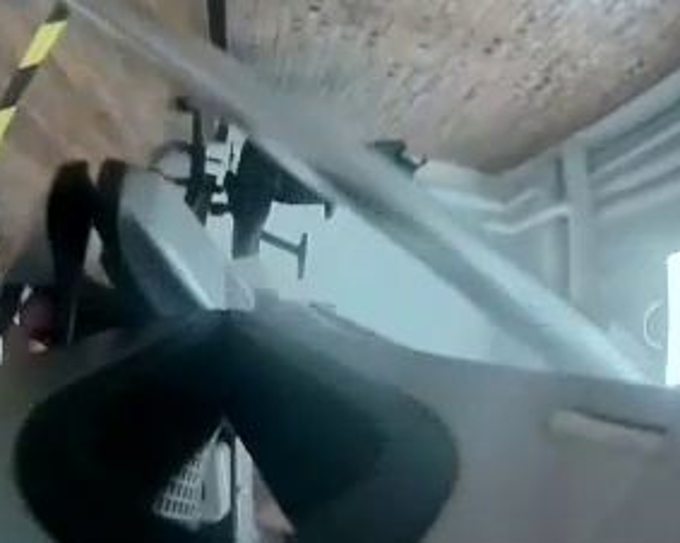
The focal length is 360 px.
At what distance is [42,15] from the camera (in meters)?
0.321

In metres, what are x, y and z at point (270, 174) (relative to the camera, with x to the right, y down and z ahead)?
(-0.261, -0.368, 1.368)

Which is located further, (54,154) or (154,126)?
(154,126)

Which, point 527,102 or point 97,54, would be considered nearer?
point 97,54

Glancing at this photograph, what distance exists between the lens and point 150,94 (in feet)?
2.934

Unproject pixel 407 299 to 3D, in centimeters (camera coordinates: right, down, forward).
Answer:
(45.8, 19.4, 269.1)

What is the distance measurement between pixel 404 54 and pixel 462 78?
36.3 cm

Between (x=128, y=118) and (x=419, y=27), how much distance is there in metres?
1.284

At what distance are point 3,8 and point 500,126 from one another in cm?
250.8

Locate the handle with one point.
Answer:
[248, 87]

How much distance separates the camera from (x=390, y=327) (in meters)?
2.662

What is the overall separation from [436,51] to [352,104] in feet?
2.193

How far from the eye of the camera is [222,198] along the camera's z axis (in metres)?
1.393

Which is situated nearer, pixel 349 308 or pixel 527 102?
pixel 527 102

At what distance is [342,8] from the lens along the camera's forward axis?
126.6 cm

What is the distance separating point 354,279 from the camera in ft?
8.499

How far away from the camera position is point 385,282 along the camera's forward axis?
2.651 meters

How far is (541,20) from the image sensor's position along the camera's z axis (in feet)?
4.170
